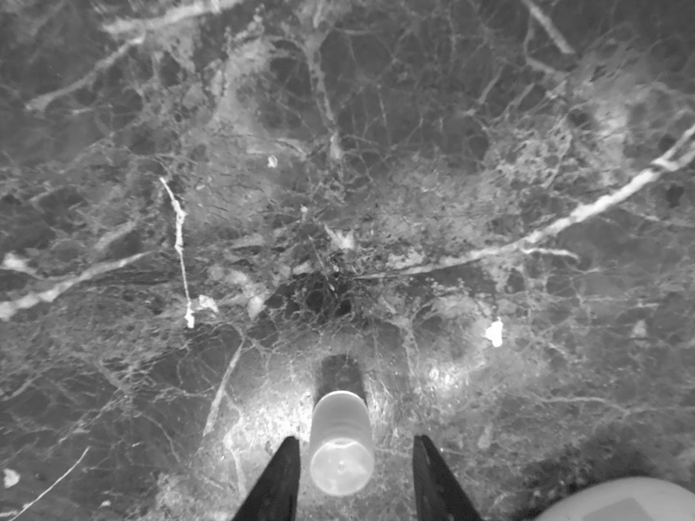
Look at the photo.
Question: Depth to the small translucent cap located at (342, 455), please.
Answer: 10.6 cm

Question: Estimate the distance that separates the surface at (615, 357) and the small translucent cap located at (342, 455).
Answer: 12.9 cm

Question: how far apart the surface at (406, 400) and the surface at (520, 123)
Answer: 11.6 cm

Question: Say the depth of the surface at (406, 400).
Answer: 12.9 cm

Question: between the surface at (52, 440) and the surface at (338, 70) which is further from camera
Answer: the surface at (52, 440)

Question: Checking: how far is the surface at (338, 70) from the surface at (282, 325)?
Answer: 9.4 cm

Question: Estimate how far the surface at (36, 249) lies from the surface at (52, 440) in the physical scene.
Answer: 7.6 cm

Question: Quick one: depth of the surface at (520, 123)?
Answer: 11.1 cm

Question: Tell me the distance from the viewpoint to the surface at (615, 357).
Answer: 13.0 cm

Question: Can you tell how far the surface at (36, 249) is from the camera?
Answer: 11.3 cm

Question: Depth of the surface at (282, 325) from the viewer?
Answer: 12.2 cm

